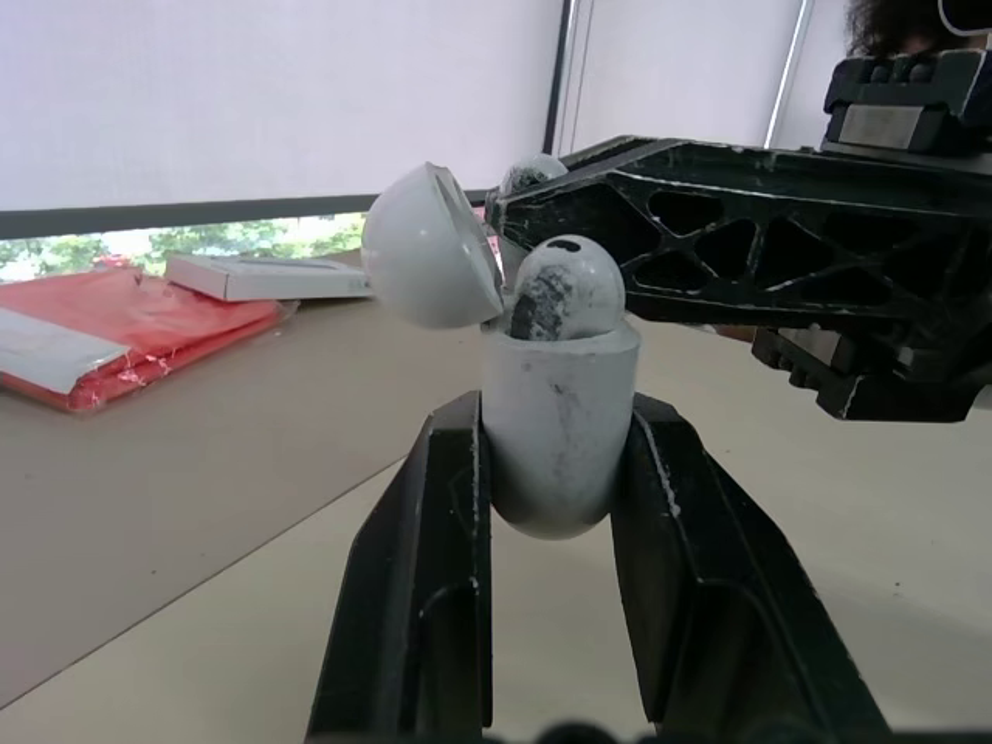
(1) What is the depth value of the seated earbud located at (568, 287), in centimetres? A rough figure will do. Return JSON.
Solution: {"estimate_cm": 7}
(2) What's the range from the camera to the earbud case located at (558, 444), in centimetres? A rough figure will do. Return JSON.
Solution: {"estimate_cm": 7}
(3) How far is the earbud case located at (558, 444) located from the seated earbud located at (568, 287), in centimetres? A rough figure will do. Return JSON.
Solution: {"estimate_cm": 2}
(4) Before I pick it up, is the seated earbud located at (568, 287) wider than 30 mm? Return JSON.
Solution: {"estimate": false}
